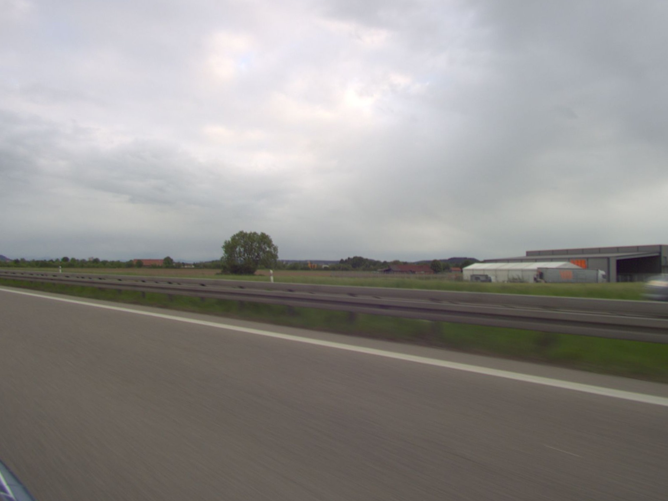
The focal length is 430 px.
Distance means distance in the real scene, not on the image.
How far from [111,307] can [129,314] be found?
292 cm

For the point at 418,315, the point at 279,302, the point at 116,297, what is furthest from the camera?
the point at 116,297

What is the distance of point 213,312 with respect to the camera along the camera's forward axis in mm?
11872

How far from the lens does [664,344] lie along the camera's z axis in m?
5.99

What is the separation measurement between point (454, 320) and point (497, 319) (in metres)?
0.76

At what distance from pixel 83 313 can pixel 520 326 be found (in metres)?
11.5

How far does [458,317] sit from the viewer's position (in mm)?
7327

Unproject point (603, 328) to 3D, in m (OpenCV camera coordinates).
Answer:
(3.72, 1.05, 5.94)

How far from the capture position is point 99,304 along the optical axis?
1533 cm

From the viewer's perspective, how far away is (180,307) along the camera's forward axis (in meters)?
13.2

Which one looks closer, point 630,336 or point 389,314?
point 630,336

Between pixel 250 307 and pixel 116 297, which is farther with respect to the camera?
pixel 116 297

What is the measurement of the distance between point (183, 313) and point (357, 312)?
5.99 metres

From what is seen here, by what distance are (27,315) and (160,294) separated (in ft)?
11.8

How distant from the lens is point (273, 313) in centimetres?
1122

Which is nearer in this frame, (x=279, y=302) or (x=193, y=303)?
(x=279, y=302)

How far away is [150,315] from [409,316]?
7558 mm

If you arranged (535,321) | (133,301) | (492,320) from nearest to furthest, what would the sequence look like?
(535,321) < (492,320) < (133,301)

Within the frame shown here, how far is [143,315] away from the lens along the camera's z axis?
39.0 ft

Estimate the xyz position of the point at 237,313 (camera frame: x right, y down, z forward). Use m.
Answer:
(-2.59, 1.64, 11.63)

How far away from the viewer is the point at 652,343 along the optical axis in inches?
238

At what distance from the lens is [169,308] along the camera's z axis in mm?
13353

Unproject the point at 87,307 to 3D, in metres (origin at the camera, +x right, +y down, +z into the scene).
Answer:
(-8.14, 1.82, 14.36)
